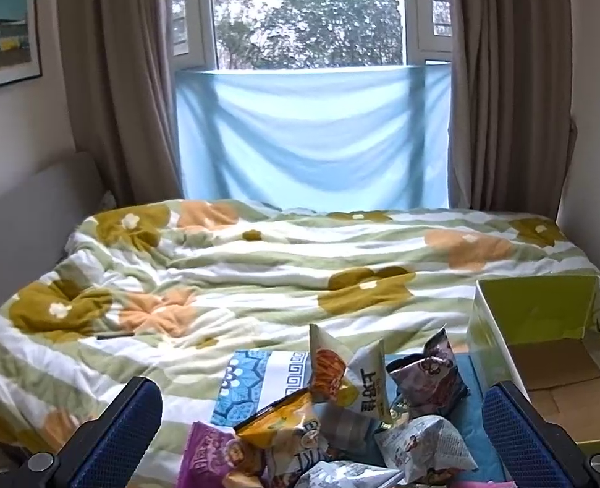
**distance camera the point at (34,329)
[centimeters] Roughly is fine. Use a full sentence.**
Along the camera's viewing axis, the point at (34,329) is 86cm out.

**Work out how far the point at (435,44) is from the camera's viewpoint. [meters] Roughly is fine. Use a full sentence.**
The camera sees the point at (435,44) at a depth of 1.49m.

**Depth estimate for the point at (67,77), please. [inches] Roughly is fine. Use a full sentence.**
The camera sees the point at (67,77) at a depth of 55in.

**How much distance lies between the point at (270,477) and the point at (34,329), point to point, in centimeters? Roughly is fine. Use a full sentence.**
The distance of the point at (270,477) from the point at (34,329) is about 86cm.

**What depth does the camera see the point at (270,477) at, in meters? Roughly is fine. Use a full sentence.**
The point at (270,477) is at a depth of 0.39m.

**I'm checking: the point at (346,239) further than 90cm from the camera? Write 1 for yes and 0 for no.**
1

